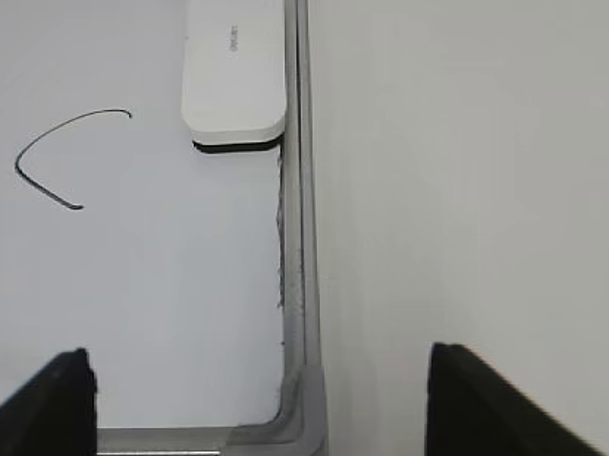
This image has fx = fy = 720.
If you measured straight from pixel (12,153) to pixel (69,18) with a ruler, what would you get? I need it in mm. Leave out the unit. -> 128
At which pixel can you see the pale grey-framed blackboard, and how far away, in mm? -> (298,257), 381 mm
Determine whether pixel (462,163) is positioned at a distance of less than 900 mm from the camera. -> Yes.
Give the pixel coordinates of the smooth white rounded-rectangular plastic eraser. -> (234,59)
